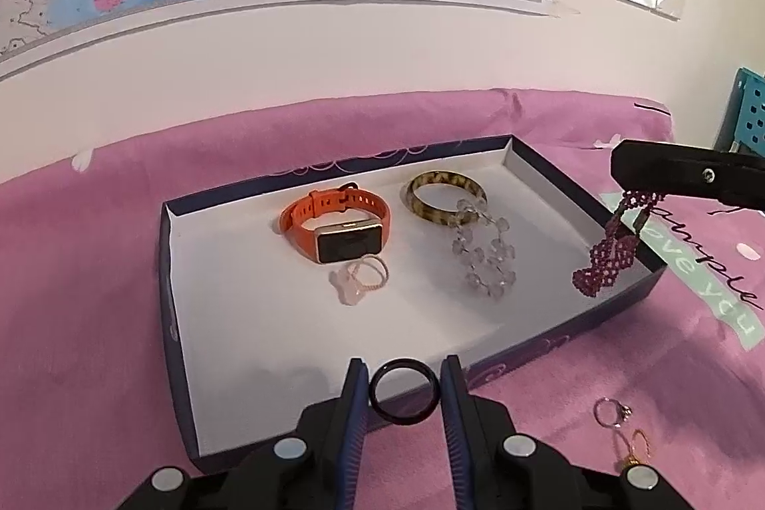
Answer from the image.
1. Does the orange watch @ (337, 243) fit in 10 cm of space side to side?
yes
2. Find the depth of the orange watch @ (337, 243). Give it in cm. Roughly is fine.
25 cm
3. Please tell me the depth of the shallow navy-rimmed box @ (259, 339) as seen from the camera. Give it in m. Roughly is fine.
0.21 m
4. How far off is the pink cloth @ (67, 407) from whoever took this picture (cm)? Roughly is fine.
16 cm
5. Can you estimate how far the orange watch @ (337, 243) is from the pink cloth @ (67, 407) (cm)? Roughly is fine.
19 cm
